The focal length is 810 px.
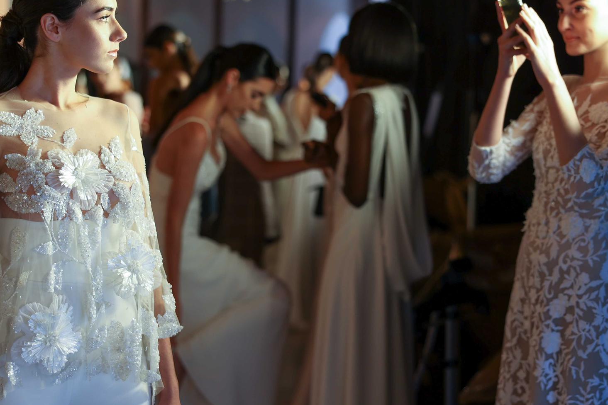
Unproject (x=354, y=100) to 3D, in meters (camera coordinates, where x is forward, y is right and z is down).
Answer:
(2.73, 0.17, -0.34)

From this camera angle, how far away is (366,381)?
281cm

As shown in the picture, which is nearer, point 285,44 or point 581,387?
point 581,387

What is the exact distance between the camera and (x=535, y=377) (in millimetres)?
1985

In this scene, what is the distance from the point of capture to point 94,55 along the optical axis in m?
1.55

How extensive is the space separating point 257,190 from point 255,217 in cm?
17

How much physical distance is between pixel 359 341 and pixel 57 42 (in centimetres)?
162

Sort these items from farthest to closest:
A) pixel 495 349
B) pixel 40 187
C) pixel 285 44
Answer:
pixel 285 44 > pixel 495 349 > pixel 40 187

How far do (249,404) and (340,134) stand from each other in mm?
1004

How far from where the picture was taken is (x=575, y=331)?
1.93 meters

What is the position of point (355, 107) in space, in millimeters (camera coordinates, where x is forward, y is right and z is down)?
(2724, 170, -318)

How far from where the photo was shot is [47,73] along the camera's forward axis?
1564 mm

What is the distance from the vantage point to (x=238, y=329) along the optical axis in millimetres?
2829

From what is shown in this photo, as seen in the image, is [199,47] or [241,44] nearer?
[241,44]

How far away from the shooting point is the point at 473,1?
4706 millimetres

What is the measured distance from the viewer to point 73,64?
1563mm

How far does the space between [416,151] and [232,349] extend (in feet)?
3.14

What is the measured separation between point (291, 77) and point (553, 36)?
9556mm

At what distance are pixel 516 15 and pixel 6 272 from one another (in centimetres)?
125

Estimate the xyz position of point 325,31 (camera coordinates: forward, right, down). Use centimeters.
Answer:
(1224, 33, -257)

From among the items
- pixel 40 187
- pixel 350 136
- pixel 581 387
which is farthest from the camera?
pixel 350 136

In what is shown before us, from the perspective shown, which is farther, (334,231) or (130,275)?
(334,231)

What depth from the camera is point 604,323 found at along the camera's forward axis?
75.2 inches
